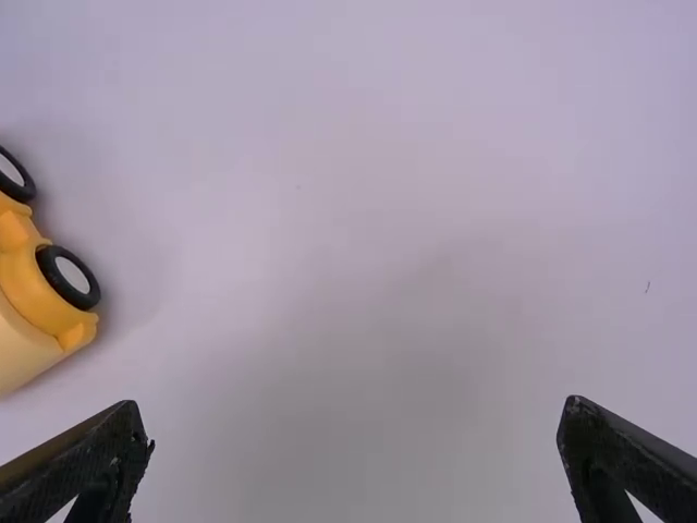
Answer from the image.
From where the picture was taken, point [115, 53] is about 17.6 centimetres away.
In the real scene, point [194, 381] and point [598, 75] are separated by 22.3 centimetres, point to point.
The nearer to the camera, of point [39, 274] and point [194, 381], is point [39, 274].
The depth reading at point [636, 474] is 7.0 centimetres.
